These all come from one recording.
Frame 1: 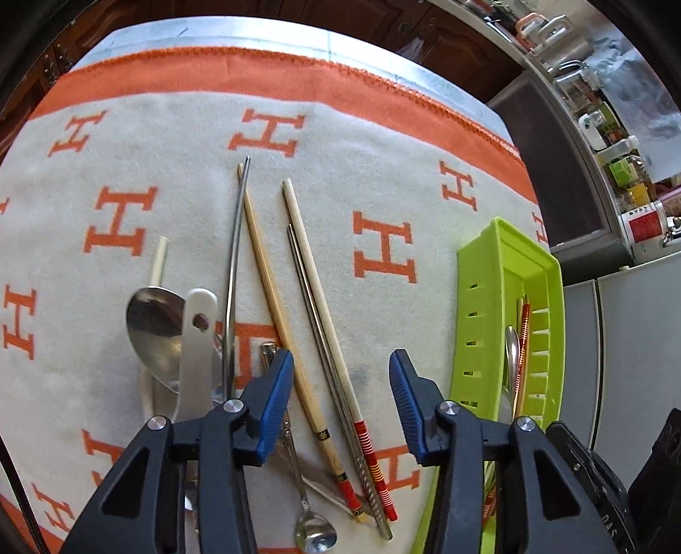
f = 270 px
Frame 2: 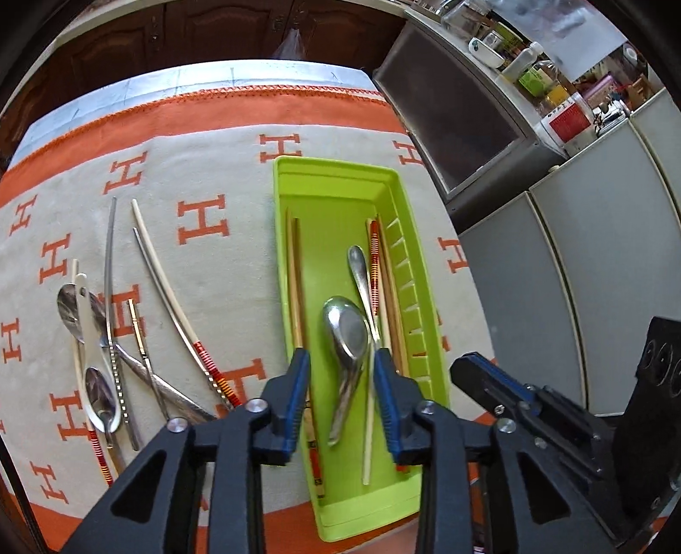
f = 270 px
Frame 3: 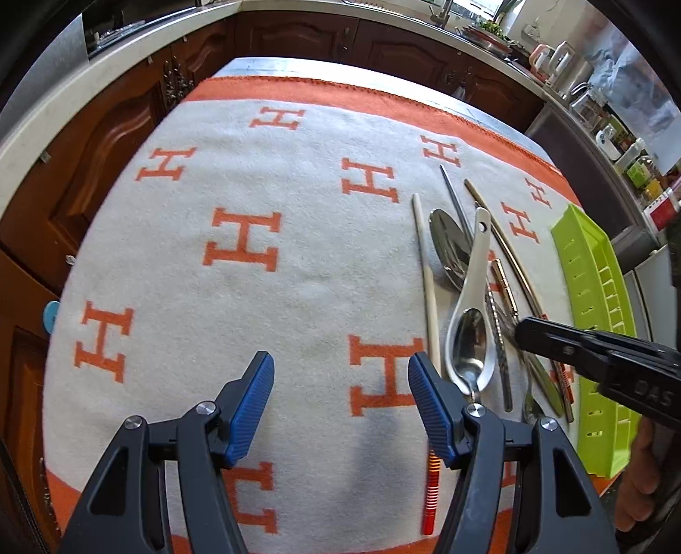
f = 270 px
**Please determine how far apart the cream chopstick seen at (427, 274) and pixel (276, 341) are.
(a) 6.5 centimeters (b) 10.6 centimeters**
b

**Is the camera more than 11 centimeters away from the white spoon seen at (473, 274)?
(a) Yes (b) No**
a

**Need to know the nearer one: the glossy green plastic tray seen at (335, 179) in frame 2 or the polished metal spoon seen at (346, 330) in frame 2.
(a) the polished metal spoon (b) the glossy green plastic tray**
a

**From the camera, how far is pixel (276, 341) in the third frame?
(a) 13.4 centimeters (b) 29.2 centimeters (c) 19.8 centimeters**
a

